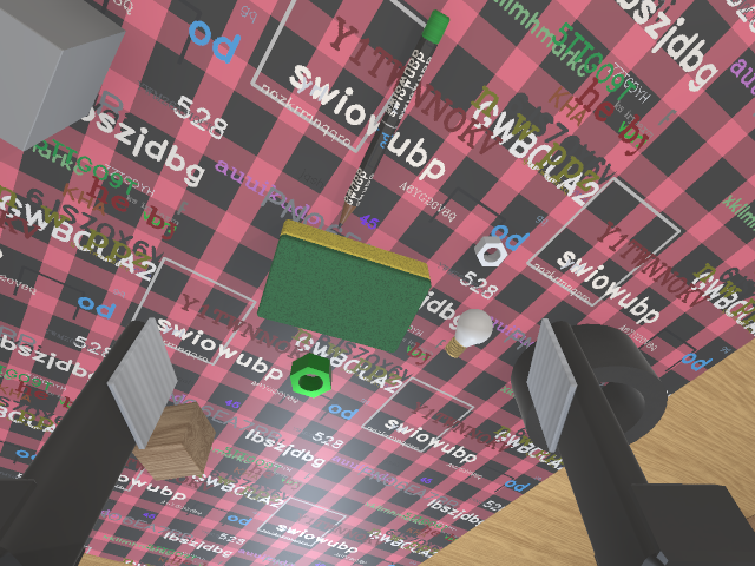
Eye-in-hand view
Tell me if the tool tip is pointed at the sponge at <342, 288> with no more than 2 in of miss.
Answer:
nope
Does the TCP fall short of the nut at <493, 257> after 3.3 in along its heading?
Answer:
yep
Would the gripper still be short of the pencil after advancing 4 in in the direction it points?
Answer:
yep
